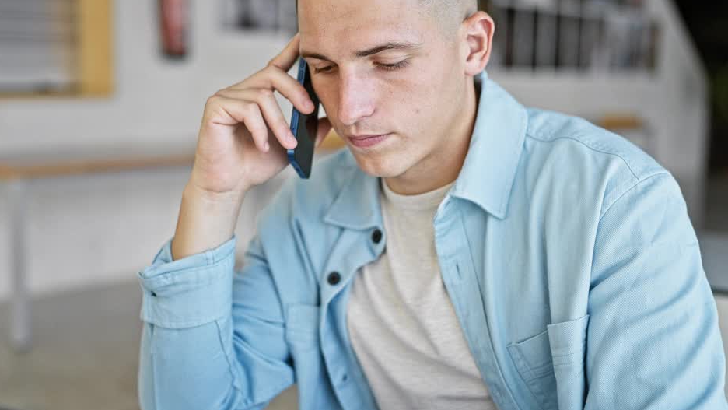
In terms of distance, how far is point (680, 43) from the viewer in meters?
10.9

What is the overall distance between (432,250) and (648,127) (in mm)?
7714

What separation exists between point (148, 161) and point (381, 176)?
10.3 ft

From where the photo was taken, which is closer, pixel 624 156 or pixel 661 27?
pixel 624 156

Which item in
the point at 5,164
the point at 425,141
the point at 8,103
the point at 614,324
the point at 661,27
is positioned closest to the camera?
the point at 614,324

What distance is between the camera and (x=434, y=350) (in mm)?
1287

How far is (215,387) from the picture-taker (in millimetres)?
1273

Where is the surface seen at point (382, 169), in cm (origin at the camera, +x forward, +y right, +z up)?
(122, 2, 4)

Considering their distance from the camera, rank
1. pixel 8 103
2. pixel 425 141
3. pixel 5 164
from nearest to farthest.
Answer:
pixel 425 141 < pixel 5 164 < pixel 8 103

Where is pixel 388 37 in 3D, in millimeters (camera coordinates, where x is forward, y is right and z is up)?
(1150, 29, 195)

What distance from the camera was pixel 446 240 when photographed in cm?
124

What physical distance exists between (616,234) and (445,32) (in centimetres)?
33

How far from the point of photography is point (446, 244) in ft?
4.06

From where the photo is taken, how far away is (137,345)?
3.99 m

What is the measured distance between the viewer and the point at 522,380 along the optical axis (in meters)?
1.20

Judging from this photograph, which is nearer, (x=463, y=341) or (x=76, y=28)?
(x=463, y=341)

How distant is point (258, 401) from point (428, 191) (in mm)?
372

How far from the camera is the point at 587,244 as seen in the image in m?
1.09

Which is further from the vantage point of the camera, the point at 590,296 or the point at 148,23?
the point at 148,23

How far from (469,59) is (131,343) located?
3022 millimetres

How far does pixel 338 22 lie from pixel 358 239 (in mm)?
328

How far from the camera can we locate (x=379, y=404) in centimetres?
139

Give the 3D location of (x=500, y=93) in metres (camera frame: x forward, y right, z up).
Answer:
(1.33, 0.18, 0.15)
